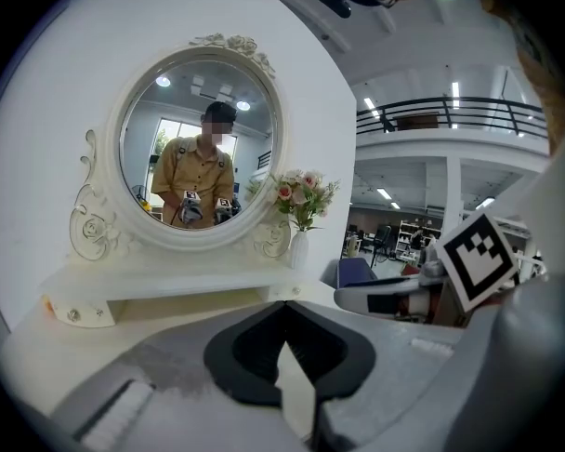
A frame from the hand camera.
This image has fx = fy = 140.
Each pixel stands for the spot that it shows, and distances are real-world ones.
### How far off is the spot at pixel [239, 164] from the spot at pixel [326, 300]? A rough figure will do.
53cm

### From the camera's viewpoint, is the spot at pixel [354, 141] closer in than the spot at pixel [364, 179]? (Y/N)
Y

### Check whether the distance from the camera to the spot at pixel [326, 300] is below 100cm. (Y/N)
Y

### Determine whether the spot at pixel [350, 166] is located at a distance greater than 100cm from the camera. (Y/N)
N

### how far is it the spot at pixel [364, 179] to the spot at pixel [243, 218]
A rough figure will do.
414cm

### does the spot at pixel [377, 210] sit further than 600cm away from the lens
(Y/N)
N

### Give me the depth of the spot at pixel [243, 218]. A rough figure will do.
39cm

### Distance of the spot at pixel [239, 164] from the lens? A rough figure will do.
39cm

